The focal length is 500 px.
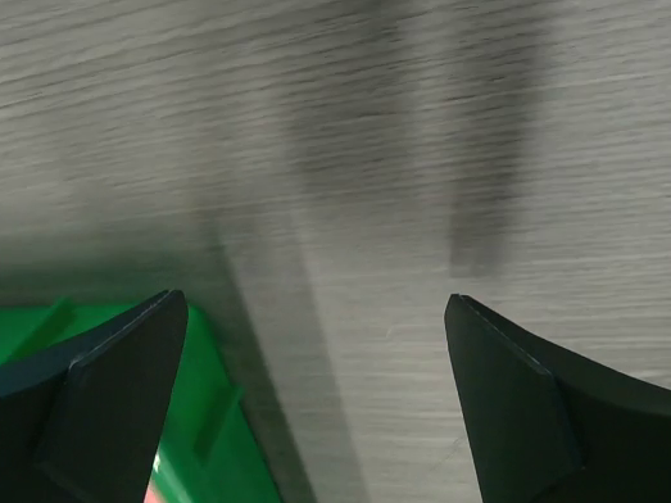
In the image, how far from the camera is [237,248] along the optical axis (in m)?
0.172

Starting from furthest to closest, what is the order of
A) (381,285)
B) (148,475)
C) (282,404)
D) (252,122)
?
(282,404)
(381,285)
(252,122)
(148,475)

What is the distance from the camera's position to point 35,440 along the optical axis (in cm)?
7.3

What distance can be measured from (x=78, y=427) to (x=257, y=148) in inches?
3.60

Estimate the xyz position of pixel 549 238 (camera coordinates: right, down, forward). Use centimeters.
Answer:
(6.2, -0.4, 14.8)

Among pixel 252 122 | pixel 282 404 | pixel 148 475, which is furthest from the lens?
pixel 282 404

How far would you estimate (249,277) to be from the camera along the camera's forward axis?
0.587ft

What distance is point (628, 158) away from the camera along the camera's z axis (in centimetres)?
13.1

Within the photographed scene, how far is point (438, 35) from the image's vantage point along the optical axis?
0.404 ft

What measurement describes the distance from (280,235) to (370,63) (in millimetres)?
63

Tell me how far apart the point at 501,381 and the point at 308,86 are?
0.089m

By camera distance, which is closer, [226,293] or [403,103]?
[403,103]

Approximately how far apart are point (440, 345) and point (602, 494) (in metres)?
0.110

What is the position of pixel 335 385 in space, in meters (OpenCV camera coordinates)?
(0.000, 0.054, 0.202)

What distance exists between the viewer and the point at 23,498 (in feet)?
0.234

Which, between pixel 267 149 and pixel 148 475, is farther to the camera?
pixel 267 149

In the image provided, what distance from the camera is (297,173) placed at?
152mm

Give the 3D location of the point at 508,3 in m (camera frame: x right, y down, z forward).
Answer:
(0.040, -0.058, 0.117)

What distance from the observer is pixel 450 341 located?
0.147 meters

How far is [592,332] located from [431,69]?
10.0cm

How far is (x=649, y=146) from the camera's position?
0.421 feet

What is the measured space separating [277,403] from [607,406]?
166mm
